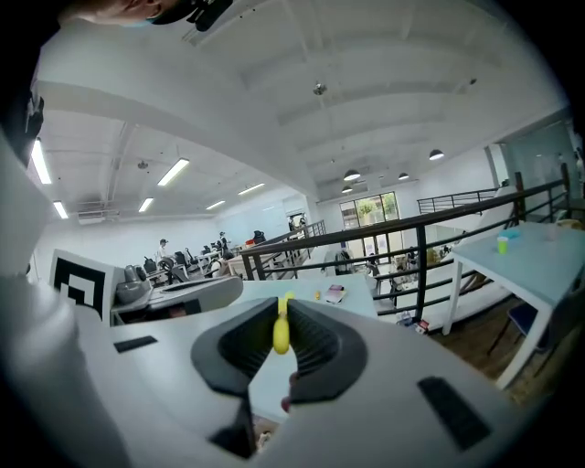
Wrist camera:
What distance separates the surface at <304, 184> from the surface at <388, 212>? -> 4.30m
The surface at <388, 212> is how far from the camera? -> 5.33m
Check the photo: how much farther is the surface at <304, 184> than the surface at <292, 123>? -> 1.24m
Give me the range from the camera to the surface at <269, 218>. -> 5.53m
